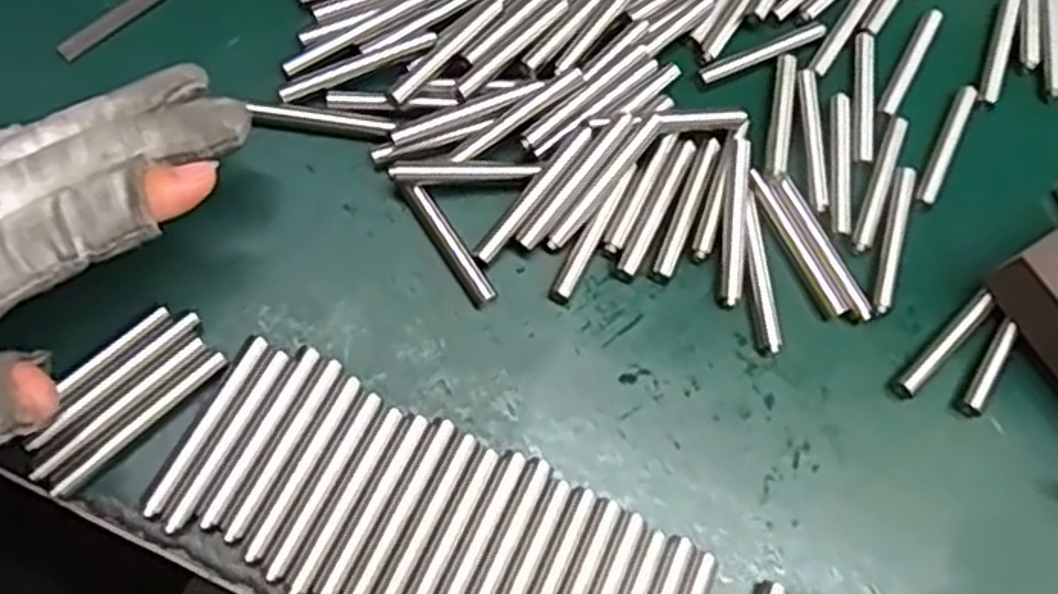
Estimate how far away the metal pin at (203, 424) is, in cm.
27.1
